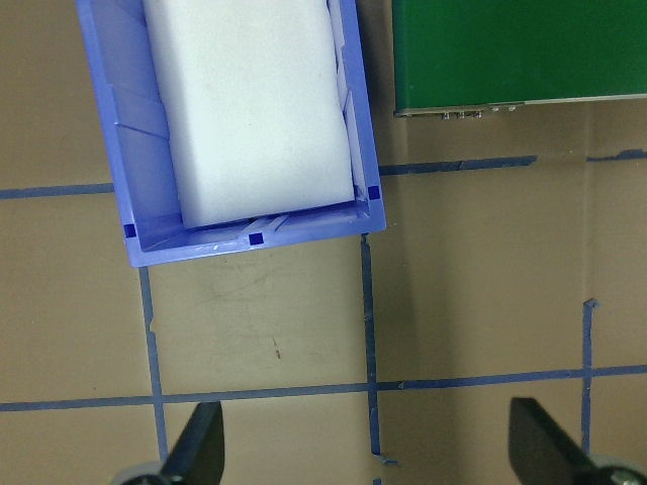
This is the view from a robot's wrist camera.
**Question:** How far away from the viewer does point <318, 175> sit? [mm]
**Answer:** 452

**Question:** Depth reading at point <605, 269>? [mm]
**Answer:** 498

**Question:** What depth does the camera see point <453, 448> at? [mm]
**Answer:** 530

